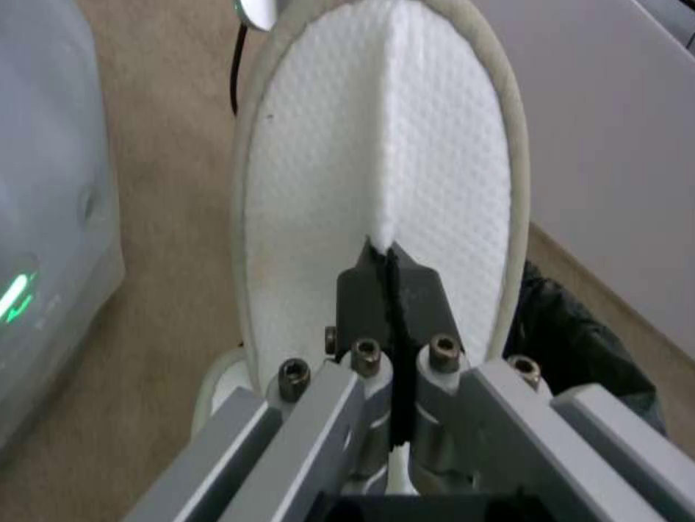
Q: Would you say the white slipper at (378,167) or the point at (123,204) is farther from the camera?
A: the point at (123,204)
Q: Which of the point at (612,156) or the point at (56,60) is the shorter distance from the camera?
A: the point at (56,60)
Q: Does the point at (574,286) lie beyond 460 millimeters of the camera? Reply YES or NO.
A: YES
Q: Is the point at (678,72) nearer than 2000 millimeters to the camera or not? Reply YES or NO.
A: YES
